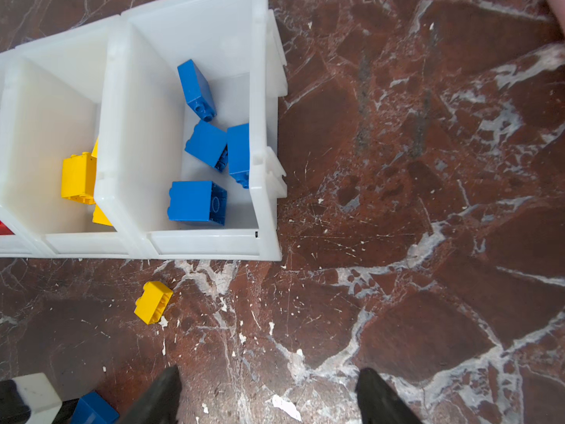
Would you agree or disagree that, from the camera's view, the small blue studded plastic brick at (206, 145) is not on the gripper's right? Agree.
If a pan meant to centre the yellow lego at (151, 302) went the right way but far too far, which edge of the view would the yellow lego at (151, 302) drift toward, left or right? Right.
